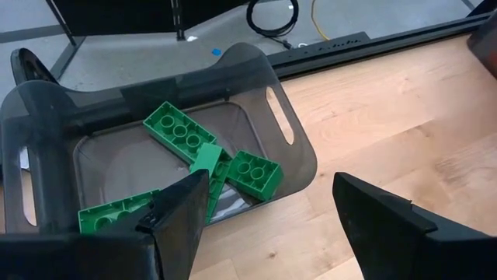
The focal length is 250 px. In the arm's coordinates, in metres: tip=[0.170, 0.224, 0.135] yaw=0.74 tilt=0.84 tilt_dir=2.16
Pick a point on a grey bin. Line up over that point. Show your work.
Grey bin: at (291, 166)
Going straight down, the gripper lands at: (237, 233)
Error right in the image ≈ 0.042 m
Error up in the image ≈ 0.052 m
Image right, in the arm's axes = (cos(yaw), sin(yaw)) = (cos(0.74), sin(0.74)) = (0.738, 0.674)
Image up, in the arm's axes = (-sin(yaw), cos(yaw)) = (-0.674, 0.738)
Move = error right × image right + error up × image up = 0.042 × (0.738, 0.674) + 0.052 × (-0.674, 0.738) = (-0.004, 0.067) m
Target = tip + move = (0.170, 0.224) + (-0.004, 0.067) = (0.166, 0.291) m
Distance to move = √((-0.004)² + 0.067²) = 0.067 m
Lined up before the move (within 0.02 m)? 0.067 ≥ 0.02, so no
